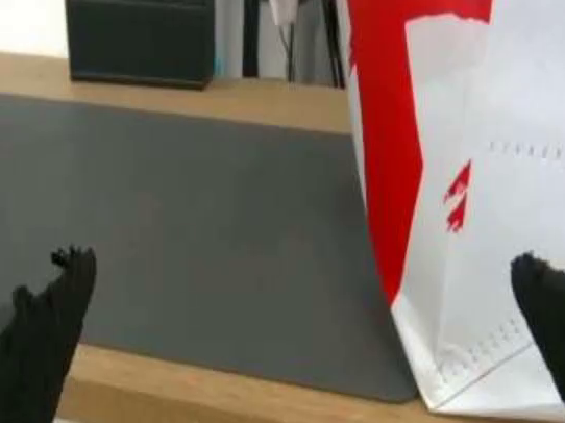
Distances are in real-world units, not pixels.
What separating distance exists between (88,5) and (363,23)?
24.23 inches

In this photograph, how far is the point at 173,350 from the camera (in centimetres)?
27.2

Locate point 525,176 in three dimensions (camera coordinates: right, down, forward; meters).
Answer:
(0.100, -0.010, 0.214)

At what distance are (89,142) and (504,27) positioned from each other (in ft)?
1.488

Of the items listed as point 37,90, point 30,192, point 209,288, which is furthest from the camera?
point 37,90

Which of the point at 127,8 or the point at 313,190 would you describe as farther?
the point at 127,8

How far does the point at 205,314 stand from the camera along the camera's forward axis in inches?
11.88

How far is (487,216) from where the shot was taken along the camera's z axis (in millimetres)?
219

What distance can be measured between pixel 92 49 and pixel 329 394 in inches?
25.41

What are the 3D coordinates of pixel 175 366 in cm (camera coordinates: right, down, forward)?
(-5.7, 6.1, 26.3)

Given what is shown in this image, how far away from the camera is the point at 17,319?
3.62 inches

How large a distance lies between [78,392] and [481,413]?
7.88 inches

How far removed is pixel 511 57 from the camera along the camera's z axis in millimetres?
206

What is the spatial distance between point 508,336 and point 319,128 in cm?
43.6

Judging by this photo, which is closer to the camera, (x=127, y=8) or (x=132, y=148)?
(x=132, y=148)

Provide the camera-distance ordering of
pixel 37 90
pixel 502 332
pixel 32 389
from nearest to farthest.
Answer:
pixel 32 389
pixel 502 332
pixel 37 90

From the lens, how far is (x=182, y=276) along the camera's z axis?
0.337 metres

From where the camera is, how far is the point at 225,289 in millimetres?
327

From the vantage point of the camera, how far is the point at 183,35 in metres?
0.753

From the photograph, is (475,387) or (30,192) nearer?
(475,387)

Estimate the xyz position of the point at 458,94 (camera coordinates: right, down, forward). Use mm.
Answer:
(71, -35, 213)

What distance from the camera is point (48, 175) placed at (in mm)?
470

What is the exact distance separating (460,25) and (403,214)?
65 mm
